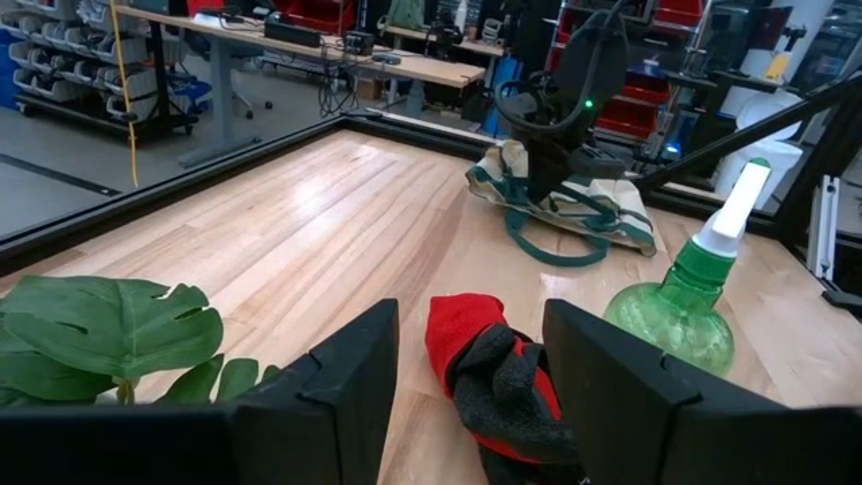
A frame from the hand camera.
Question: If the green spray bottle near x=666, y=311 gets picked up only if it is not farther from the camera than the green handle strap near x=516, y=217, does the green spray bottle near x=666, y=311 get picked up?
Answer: yes

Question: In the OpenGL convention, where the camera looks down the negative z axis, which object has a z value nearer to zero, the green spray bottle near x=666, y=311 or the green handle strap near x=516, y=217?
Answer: the green spray bottle

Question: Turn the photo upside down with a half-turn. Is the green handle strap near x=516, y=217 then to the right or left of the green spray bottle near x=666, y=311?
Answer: right

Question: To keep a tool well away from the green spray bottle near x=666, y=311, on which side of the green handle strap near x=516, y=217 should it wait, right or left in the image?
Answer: left

